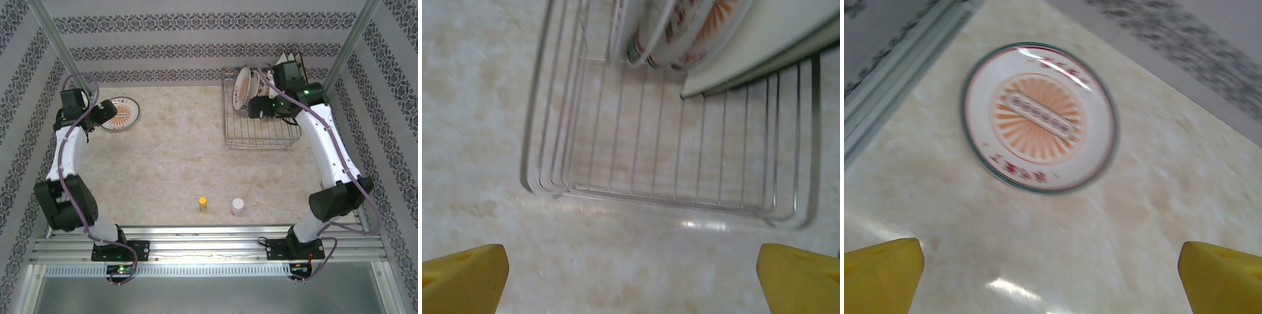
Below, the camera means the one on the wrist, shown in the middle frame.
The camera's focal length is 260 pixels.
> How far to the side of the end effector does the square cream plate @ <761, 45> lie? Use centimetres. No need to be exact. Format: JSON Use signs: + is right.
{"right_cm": 13}
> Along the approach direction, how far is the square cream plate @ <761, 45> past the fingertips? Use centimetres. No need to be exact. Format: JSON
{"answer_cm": 20}
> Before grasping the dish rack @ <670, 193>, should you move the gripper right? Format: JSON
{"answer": true}
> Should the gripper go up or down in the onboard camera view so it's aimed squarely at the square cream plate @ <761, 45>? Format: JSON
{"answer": "up"}
